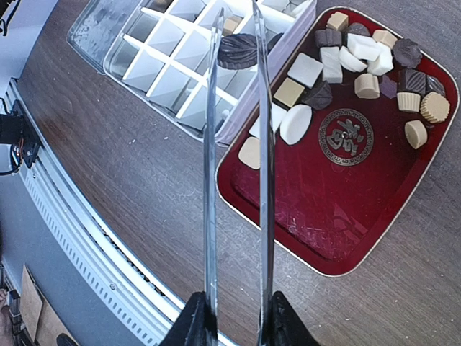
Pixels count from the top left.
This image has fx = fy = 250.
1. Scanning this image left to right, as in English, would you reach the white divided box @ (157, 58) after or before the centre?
Before
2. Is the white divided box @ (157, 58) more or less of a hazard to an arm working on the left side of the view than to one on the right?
More
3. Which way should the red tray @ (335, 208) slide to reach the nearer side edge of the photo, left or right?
Right
